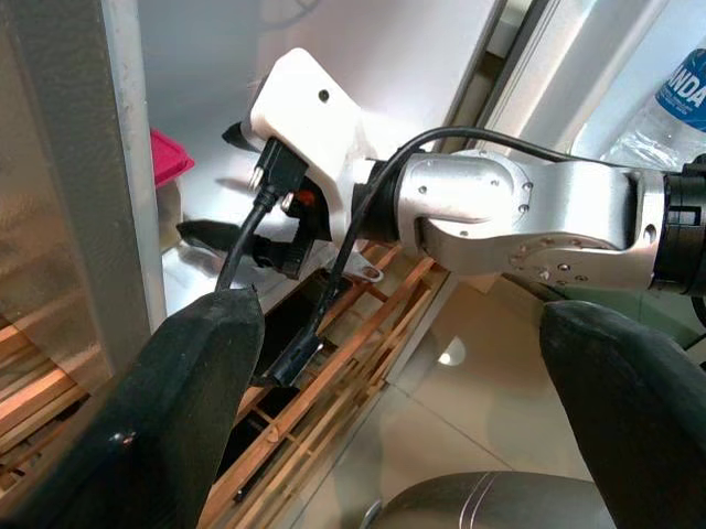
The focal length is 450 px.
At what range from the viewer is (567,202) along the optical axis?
0.20 meters

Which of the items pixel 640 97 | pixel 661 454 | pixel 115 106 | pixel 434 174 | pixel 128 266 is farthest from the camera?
pixel 640 97

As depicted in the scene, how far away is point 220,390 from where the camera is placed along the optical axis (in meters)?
0.08

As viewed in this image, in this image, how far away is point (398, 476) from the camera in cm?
92.0

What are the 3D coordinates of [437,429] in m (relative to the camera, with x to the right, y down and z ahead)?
(0.184, 0.359, 0.997)

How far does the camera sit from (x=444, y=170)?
0.751 ft

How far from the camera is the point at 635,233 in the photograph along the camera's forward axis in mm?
199

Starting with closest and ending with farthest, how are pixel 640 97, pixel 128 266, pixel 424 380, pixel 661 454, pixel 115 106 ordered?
1. pixel 661 454
2. pixel 115 106
3. pixel 128 266
4. pixel 640 97
5. pixel 424 380

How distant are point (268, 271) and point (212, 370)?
0.774 ft

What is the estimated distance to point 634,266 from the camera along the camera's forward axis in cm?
20.3

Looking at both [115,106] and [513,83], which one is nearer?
[115,106]

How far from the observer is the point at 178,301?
269mm

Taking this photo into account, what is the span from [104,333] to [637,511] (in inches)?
7.60

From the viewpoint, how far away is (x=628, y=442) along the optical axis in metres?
0.07

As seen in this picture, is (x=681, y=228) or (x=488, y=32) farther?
(x=488, y=32)

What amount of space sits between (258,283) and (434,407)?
2.727 ft

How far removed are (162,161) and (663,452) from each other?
0.789ft

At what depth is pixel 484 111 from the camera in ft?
1.45

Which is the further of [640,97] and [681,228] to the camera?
[640,97]

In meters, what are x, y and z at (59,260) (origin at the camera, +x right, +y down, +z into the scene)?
(-0.113, -0.003, 0.169)

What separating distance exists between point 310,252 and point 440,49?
0.884 ft

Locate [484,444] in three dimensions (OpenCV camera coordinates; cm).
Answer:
(29.1, 39.5, 99.9)

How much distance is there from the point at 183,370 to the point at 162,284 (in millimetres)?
135
